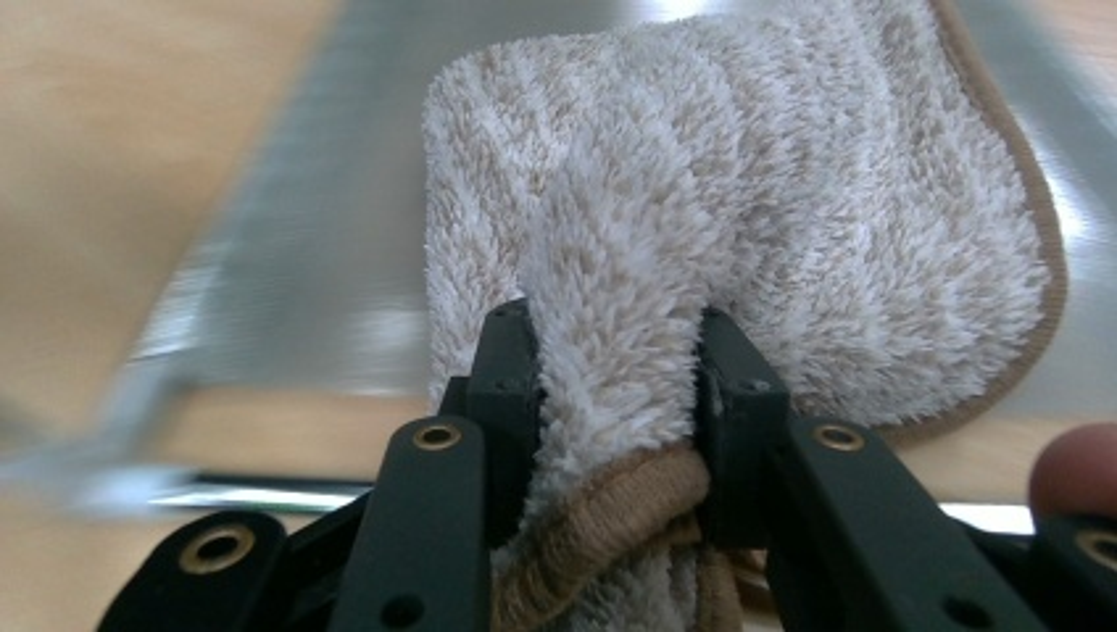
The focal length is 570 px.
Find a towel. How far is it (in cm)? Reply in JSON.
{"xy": [765, 164], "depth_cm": 11.3}
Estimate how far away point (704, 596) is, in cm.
7.6
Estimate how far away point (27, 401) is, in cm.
14.2
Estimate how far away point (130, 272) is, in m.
0.17
